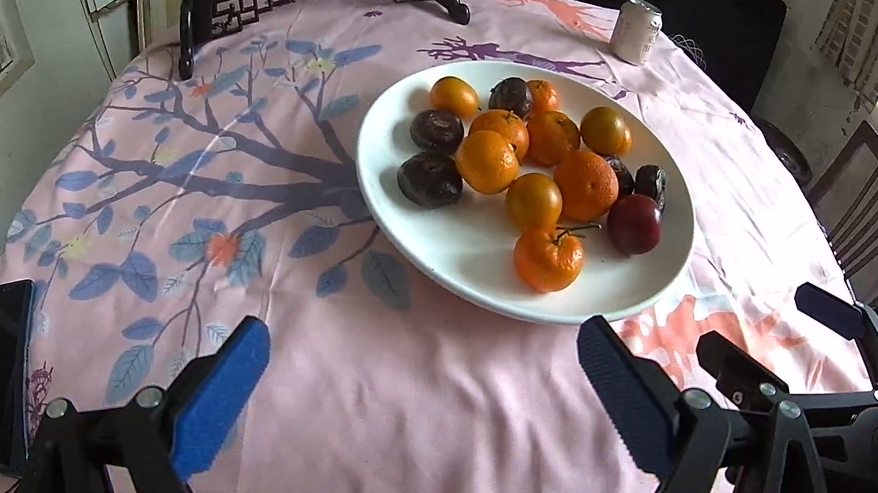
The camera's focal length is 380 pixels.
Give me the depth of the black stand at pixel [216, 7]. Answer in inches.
I'd say 15.6in.

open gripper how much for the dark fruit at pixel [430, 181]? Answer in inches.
1.6in wide.

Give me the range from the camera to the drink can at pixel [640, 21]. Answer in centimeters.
41.5cm or so.

